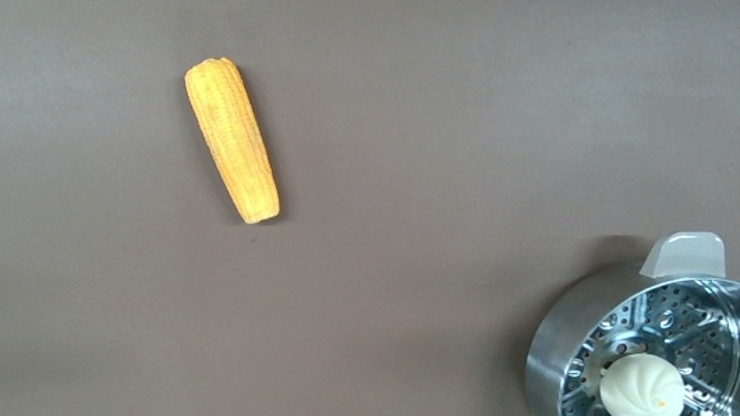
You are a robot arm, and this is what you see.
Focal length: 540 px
Would a 8 cm slot accommodate the corn widthwise? Yes or no? -> yes
the depth at the corn? Measure in cm. Roughly is fine. -> 48 cm from the camera.
I'd like the real length of the corn, please. Measure in cm. Roughly is fine. -> It's 15 cm long.
